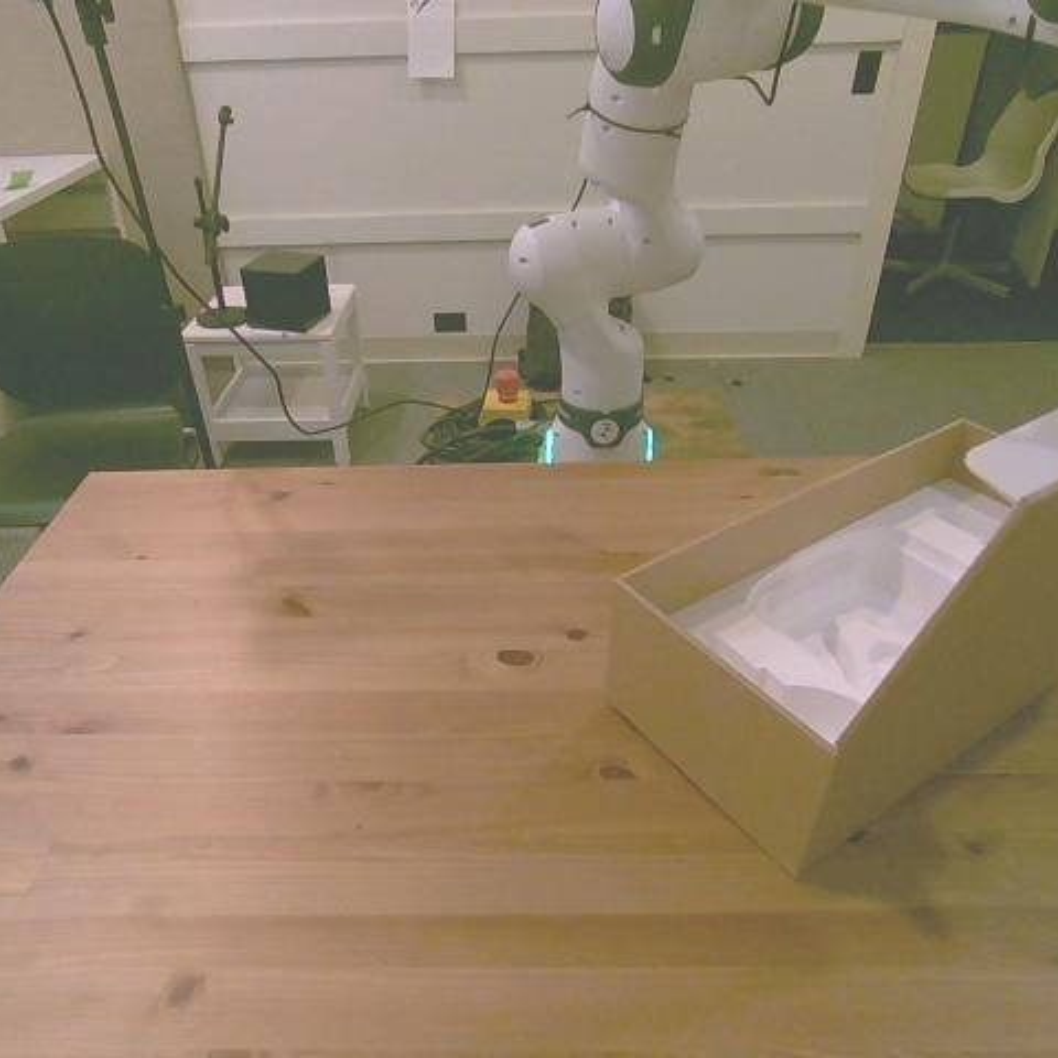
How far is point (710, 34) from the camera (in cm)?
75.1
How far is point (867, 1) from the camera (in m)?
0.628
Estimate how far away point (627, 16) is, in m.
0.743
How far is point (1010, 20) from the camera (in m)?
0.603
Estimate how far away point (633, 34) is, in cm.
74.6
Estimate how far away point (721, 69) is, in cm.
79.3
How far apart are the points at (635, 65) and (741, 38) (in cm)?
9.6
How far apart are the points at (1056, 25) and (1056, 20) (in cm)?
0.2
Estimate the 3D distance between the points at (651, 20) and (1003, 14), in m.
0.265
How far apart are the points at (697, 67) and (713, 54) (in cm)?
1.7
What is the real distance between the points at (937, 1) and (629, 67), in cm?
25.0
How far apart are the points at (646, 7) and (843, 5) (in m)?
0.161
